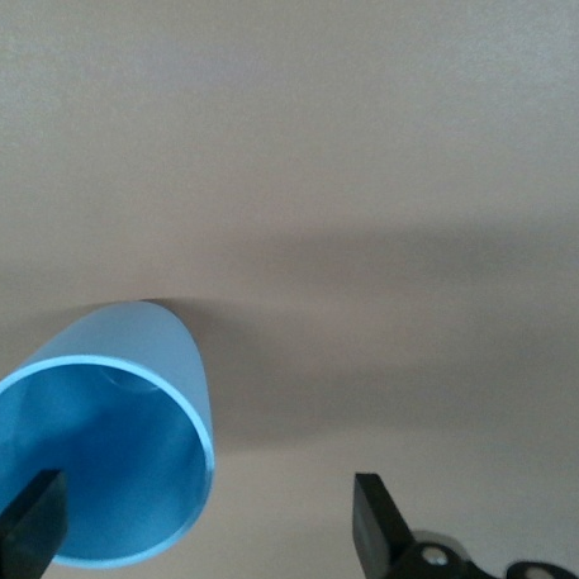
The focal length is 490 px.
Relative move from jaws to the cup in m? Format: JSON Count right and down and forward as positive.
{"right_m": -0.058, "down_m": -0.001, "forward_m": 0.080}
